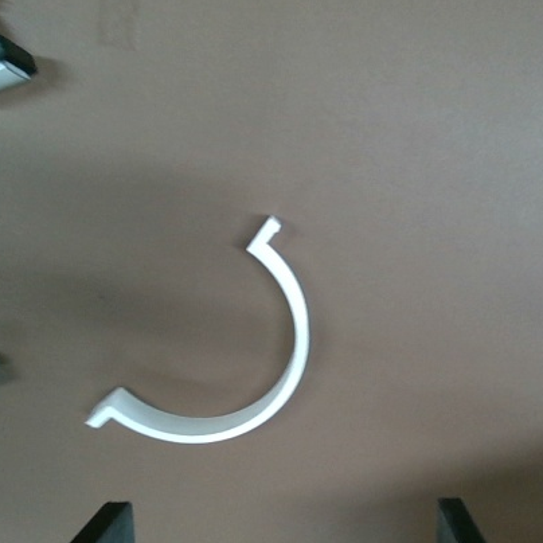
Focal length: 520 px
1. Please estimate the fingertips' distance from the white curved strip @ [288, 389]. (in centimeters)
20
